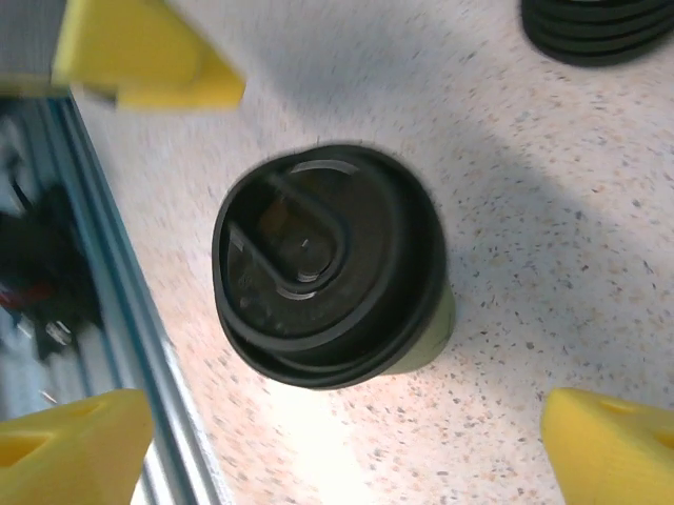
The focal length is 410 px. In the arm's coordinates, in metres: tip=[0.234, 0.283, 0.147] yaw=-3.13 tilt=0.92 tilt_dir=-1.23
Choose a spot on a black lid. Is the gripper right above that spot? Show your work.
Black lid: pixel (317, 257)
Where the gripper would land: (449, 419)
Error right in the image ~ -0.017 m
Error up in the image ~ 0.048 m
Image right, in the arm's axes = (cos(yaw), sin(yaw)) = (cos(-3.13), sin(-3.13)) = (-1.000, -0.012)
Image up, in the arm's axes = (-sin(yaw), cos(yaw)) = (0.012, -1.000)
Move = error right * image right + error up * image up = -0.017 * (-1.000, -0.012) + 0.048 * (0.012, -1.000) = (0.018, -0.048) m
New position = tip + move = (0.234, 0.283) + (0.018, -0.048) = (0.252, 0.235) m
Length of the move = sqrt(0.018**2 + (-0.048)**2) = 0.051 m
Lined up (within 0.02 m)? 0.051 >= 0.02, so no
